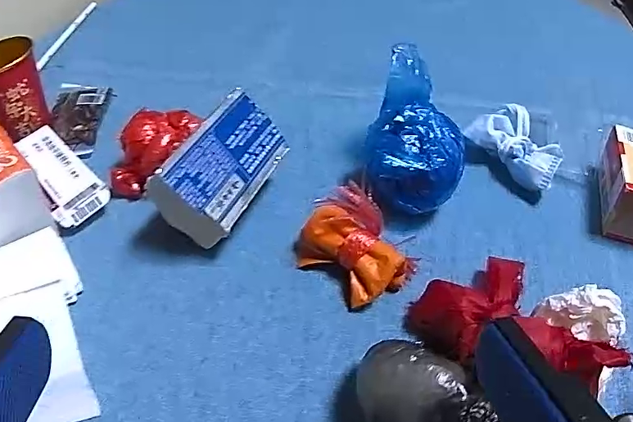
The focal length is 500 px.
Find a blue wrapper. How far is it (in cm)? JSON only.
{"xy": [413, 142], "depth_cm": 30.3}
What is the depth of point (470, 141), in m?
0.378
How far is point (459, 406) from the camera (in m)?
0.188
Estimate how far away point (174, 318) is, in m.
0.287
